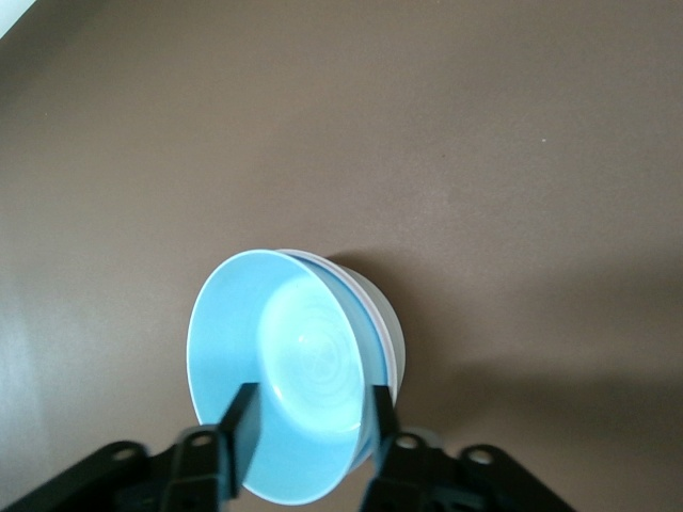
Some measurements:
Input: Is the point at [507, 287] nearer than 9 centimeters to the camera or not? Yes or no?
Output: No.
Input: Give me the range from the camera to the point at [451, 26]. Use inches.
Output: 8.5 inches.
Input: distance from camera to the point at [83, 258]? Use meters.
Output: 0.377 meters.
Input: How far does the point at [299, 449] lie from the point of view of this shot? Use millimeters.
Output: 219 millimeters.
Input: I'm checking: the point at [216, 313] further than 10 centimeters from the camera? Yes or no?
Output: Yes.
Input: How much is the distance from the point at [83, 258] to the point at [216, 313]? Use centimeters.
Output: 22.7 centimeters.
